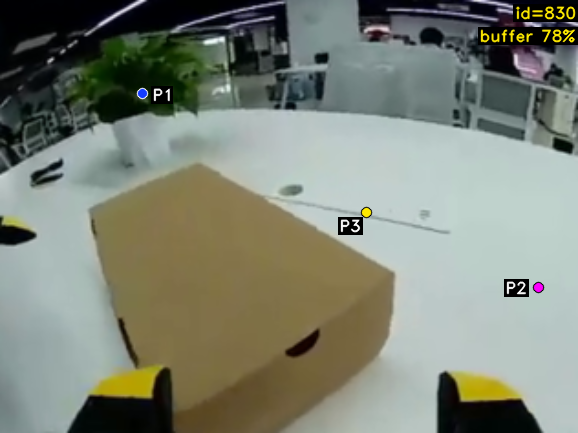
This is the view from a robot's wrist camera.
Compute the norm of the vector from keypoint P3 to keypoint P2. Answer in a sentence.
In the real scene, keypoint P3 and keypoint P2 are separated by 10.0 inches, point to point.

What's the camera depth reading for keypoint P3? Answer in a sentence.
Keypoint P3 is at a depth of 17.0 inches.

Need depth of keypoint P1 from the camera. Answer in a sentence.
The distance from the camera to keypoint P1 comes out to 24.1 inches.

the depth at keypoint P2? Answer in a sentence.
Looking through the camera, keypoint P2 is about 10.6 inches away.

